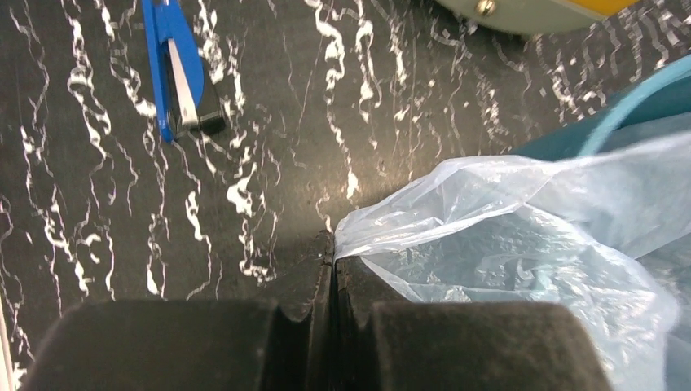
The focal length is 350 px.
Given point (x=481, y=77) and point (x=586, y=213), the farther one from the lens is point (x=481, y=77).
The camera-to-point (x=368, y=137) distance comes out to 40.8 cm.
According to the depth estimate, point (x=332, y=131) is 40.4 cm from the camera.
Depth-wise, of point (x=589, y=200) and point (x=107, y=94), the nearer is point (x=589, y=200).
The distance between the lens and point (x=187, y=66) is 36.7 cm.
